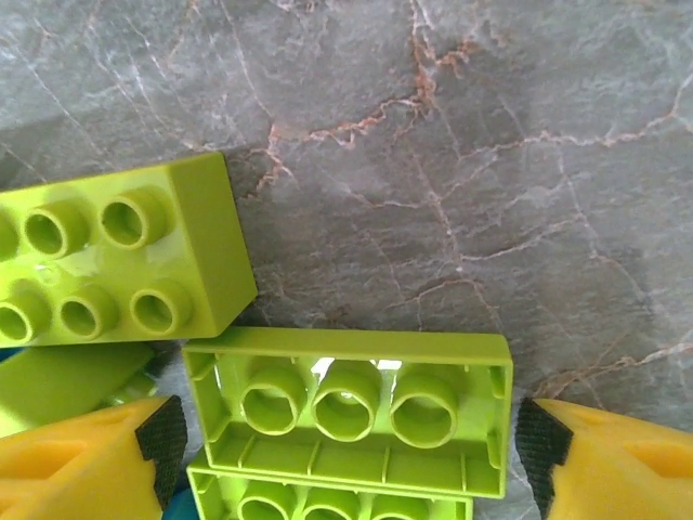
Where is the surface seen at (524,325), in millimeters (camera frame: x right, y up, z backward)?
(35, -14, -84)

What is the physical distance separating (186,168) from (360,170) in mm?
31

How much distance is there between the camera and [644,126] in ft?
0.226

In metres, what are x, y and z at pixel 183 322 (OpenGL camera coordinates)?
(-0.029, -0.012, -0.074)

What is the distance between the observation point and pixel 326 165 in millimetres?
81

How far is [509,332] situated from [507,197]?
28 mm

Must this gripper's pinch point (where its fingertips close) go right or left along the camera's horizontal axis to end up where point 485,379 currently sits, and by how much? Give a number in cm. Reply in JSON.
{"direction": "right", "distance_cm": 2.6}

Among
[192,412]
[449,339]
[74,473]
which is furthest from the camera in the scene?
[192,412]

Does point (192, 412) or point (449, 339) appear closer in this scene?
point (449, 339)

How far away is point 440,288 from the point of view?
85mm

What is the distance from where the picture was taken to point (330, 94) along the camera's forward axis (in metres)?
0.077

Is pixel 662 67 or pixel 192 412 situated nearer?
pixel 662 67

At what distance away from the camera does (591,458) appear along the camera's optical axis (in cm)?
6.8

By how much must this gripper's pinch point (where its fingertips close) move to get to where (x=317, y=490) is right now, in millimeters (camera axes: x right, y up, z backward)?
(-8, -19, -4)

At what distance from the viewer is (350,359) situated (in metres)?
0.082

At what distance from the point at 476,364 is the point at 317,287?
3.6cm

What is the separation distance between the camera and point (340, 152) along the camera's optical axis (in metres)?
0.080

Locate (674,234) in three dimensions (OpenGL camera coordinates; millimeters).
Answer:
(57, 4, -73)

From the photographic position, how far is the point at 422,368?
83 millimetres

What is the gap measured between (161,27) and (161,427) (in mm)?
77

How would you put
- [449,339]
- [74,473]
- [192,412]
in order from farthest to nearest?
[192,412]
[449,339]
[74,473]

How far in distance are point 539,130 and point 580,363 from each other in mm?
47

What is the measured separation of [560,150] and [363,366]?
0.055 m

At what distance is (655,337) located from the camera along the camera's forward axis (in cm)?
8.0

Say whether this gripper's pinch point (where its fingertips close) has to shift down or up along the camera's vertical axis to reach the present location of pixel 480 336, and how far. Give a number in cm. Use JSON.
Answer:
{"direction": "up", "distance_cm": 2.0}

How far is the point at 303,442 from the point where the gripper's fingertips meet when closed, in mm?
14

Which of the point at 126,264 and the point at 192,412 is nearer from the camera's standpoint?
the point at 126,264
